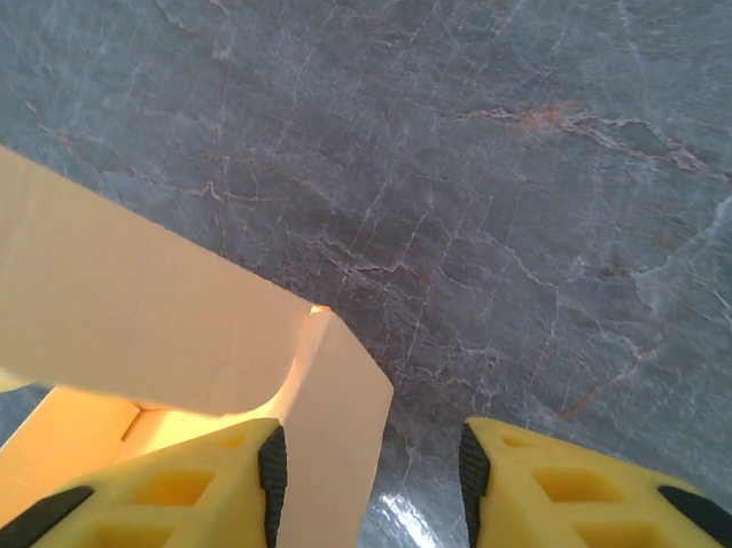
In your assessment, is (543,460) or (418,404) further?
(418,404)

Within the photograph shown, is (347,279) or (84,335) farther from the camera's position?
(347,279)

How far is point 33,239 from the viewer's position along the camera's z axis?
2.72 inches

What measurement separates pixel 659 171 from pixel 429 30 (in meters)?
0.10

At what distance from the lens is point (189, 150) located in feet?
0.74

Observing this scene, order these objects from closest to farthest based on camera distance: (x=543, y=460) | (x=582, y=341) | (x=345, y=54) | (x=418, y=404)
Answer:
(x=543, y=460) → (x=582, y=341) → (x=418, y=404) → (x=345, y=54)

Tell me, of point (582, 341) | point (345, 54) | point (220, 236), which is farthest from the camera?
point (220, 236)

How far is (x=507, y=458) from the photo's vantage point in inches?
2.82

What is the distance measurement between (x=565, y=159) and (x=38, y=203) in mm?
148

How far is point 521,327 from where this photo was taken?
15.5 cm

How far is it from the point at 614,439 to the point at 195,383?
0.420 feet

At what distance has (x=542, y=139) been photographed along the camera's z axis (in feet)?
0.51

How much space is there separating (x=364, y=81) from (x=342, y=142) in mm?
27

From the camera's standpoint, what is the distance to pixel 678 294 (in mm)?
136

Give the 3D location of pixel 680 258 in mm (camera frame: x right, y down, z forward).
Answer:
(98, -5, 137)

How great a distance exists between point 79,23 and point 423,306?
0.27 meters

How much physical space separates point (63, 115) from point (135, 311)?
25.8 centimetres

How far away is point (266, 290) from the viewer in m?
0.11

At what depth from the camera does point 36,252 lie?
2.72 inches

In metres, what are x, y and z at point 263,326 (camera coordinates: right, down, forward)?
(-0.024, 0.012, 0.106)

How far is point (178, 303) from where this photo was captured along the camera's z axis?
88 mm

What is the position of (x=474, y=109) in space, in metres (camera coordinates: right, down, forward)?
(0.041, -0.062, 0.167)
